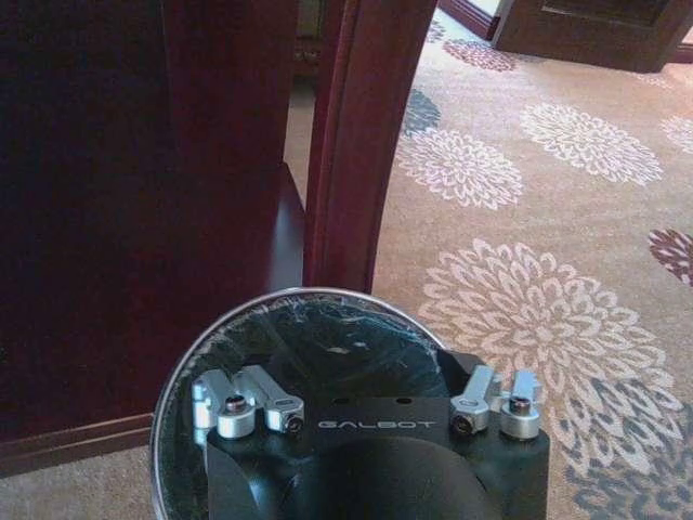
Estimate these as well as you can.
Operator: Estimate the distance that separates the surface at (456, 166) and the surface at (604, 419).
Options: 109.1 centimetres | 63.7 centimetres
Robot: 63.7 centimetres
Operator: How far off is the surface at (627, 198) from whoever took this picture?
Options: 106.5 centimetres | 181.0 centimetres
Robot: 106.5 centimetres
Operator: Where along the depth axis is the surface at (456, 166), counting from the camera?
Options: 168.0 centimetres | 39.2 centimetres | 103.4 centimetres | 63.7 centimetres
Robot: 103.4 centimetres
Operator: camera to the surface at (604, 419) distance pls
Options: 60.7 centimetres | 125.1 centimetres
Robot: 60.7 centimetres
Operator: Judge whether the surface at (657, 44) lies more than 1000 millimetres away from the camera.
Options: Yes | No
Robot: Yes
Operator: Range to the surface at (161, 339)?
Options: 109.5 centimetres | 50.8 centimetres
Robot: 50.8 centimetres
